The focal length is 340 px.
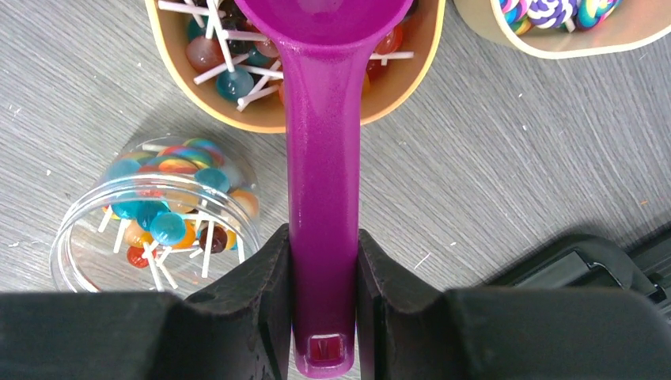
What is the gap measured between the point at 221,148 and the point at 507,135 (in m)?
0.17

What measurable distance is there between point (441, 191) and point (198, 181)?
148 millimetres

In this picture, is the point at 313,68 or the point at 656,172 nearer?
the point at 313,68

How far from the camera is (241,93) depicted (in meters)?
0.14

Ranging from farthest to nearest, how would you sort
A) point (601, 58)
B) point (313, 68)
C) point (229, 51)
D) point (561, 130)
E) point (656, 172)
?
point (656, 172)
point (561, 130)
point (601, 58)
point (229, 51)
point (313, 68)

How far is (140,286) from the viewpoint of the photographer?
225mm

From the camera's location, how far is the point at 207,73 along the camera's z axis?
0.13 metres

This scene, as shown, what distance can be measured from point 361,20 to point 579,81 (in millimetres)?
171

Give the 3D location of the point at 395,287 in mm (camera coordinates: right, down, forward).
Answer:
(15, 22, 82)

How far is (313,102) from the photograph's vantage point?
3.81 inches

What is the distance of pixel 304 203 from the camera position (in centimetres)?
10.4

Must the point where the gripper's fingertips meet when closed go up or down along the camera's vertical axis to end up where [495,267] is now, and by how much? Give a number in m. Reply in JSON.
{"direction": "down", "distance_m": 0.039}

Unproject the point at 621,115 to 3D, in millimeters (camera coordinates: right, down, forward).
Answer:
(181, -49, 212)

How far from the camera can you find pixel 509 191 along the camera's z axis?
0.754 feet

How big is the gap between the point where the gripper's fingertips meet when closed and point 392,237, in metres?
0.10

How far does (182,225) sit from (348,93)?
99 millimetres

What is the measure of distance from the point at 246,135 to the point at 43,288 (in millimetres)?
167

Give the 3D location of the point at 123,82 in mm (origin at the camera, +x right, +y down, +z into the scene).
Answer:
(-98, -53, 160)

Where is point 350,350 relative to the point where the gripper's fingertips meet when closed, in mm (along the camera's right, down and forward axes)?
(10, 36, -32)

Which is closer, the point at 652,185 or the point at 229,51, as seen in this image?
the point at 229,51

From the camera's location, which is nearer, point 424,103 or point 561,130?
point 424,103

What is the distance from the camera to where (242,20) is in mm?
131

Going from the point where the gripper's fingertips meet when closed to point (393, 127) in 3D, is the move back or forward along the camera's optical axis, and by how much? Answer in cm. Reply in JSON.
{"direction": "forward", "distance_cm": 4.3}

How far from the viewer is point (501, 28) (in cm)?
12.9

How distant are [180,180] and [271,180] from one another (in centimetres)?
6.0

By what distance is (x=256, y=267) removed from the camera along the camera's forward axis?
97 millimetres

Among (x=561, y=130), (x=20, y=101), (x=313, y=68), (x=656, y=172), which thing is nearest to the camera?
(x=313, y=68)
